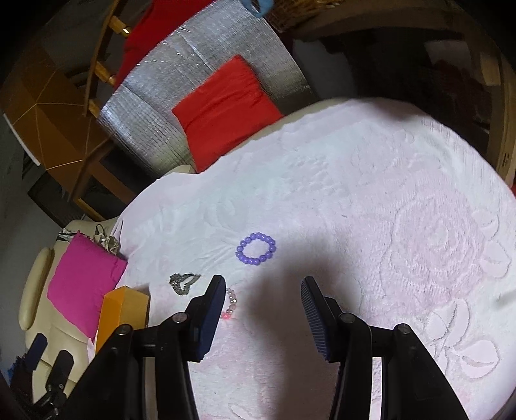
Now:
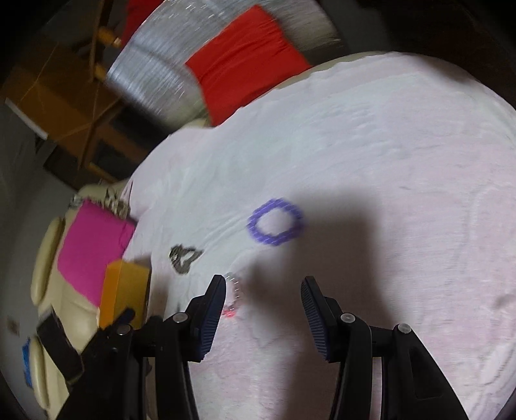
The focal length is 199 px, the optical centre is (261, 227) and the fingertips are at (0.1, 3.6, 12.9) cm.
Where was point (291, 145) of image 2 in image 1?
[266, 191]
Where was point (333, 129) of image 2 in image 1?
[297, 177]
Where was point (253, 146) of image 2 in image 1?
[236, 192]
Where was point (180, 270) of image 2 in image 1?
[180, 292]
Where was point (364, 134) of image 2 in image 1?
[319, 180]
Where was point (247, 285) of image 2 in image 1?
[238, 295]
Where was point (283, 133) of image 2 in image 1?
[259, 182]
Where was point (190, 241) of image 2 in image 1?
[187, 269]
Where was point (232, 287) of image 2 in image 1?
[228, 292]
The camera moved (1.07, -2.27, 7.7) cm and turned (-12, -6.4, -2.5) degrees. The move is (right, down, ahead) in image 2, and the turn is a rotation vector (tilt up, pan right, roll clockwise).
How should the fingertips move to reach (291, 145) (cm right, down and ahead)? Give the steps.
Same point in image 1: (266, 191)
Lens distortion: small
With the camera's turn undone = (266, 191) rotated by (12, 6.4, 2.5) degrees = (292, 146)
Parallax in x = 292 − 291 = 1 px, too small to triangulate
Depth by eye ≈ 24.5 cm
Right of the camera ≈ 4.0 cm
Down from the camera ≈ -10.9 cm
From the fingertips = (right, down, depth) − fingertips = (4.0, -10.9, 24.5) − (0.1, 3.6, 12.9) = (3.9, -14.5, 11.6) cm
Between the fingers? no
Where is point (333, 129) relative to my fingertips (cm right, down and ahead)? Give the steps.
Same point in image 1: (297, 177)
Lens distortion: too large to triangulate
Depth by eye ≈ 21.2 cm
Right of the camera ≈ 8.9 cm
Down from the camera ≈ -12.2 cm
From the fingertips = (right, down, depth) − fingertips = (8.9, -12.2, 21.2) − (0.1, 3.6, 12.9) = (8.8, -15.8, 8.3) cm
Between the fingers? no
